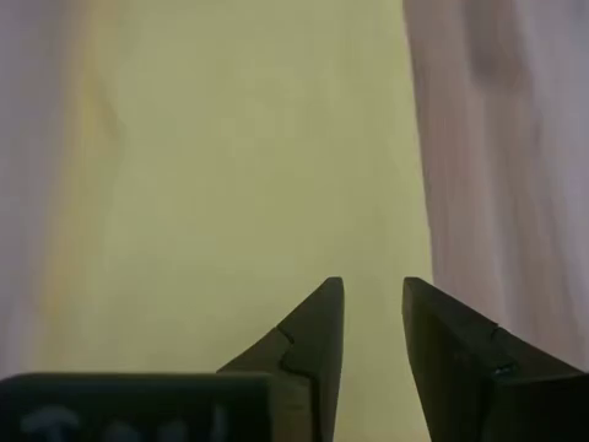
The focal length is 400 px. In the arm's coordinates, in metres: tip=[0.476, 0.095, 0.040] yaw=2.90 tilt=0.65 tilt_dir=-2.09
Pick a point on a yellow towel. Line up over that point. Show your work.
Yellow towel: pixel (242, 190)
Spot straight below the gripper: (333, 302)
Gap right in the image ≈ -0.039 m
Gap up in the image ≈ 0.044 m
Image right, in the arm's axes = (cos(yaw), sin(yaw)) = (cos(2.90), sin(2.90)) = (-0.971, 0.239)
Image up, in the arm's axes = (-sin(yaw), cos(yaw)) = (-0.239, -0.971)
Move = gap right · image right + gap up · image up = -0.039 · (-0.971, 0.239) + 0.044 · (-0.239, -0.971) = (0.027, -0.052) m
Target = tip + move = (0.476, 0.095) + (0.027, -0.052) = (0.503, 0.043) m
Distance to move = √(0.027² + (-0.052)²) = 0.059 m
Lined up before the move (within 0.02 m)? 0.059 ≥ 0.02, so no
